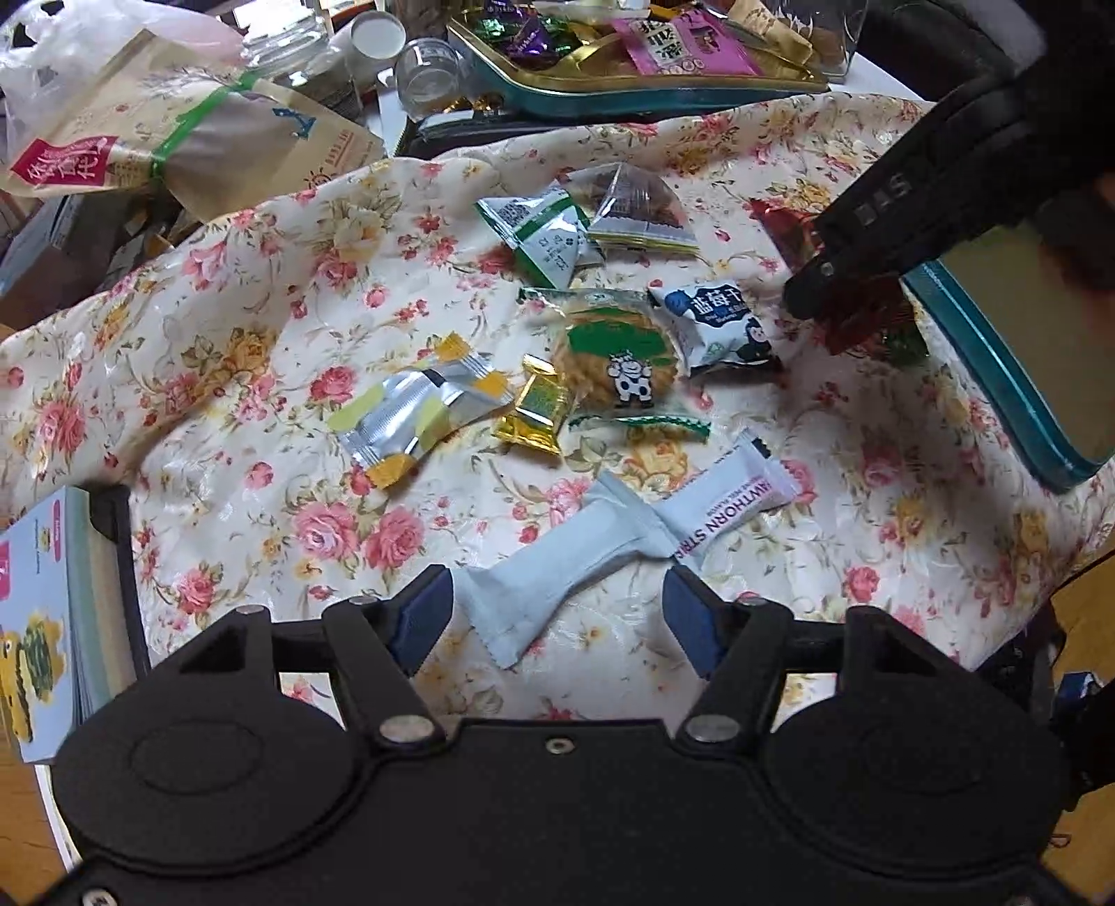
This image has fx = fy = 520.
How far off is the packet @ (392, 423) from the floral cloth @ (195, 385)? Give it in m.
0.115 m
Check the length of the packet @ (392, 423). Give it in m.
0.073 m
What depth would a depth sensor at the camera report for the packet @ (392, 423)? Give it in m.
0.207 m
